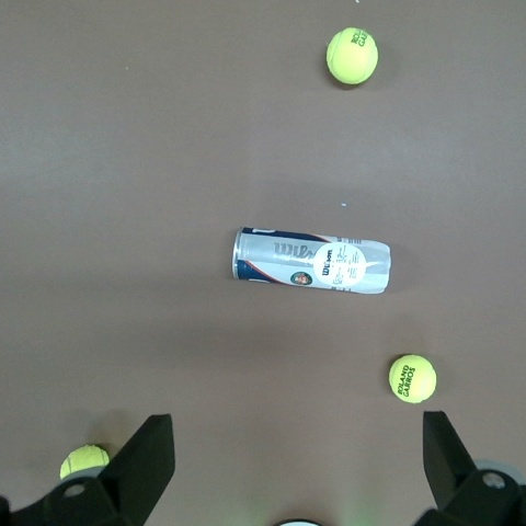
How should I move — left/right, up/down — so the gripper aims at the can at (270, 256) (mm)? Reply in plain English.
The sideways and vertical offset from the gripper's axis to the can at (270, 256) is 61 mm left and 23 mm up.
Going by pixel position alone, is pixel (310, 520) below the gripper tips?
Yes.
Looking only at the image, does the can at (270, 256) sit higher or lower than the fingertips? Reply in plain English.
In the image, the can at (270, 256) appears higher than the fingertips.
